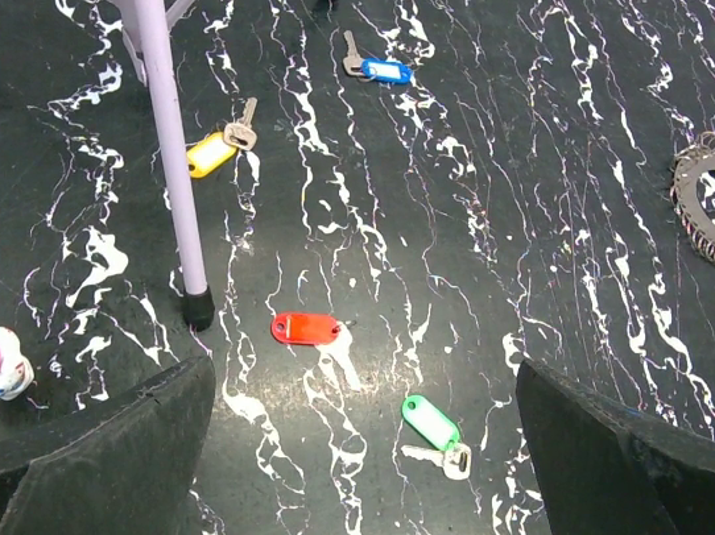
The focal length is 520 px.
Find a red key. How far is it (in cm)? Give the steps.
Pixel: (294, 328)
Endpoints: (272, 328), (339, 328)
Span in pixels = 339 - 272 = 67 px
Real span ≈ 4.8 cm
Depth = focal length · real span / span in pixels = 520 · 4.8 / 67 = 37.3 cm
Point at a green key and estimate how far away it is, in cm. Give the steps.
Pixel: (421, 414)
Endpoints: (405, 399), (454, 444)
Span in pixels = √((454 - 405)² + (444 - 399)²) = 67 px
Real span ≈ 4.8 cm
Depth = focal length · real span / span in pixels = 520 · 4.8 / 67 = 37.3 cm
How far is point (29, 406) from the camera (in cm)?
30.8
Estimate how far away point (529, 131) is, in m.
0.51
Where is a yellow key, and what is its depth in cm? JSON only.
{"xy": [210, 152], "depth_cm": 39.6}
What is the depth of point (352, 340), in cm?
38.3
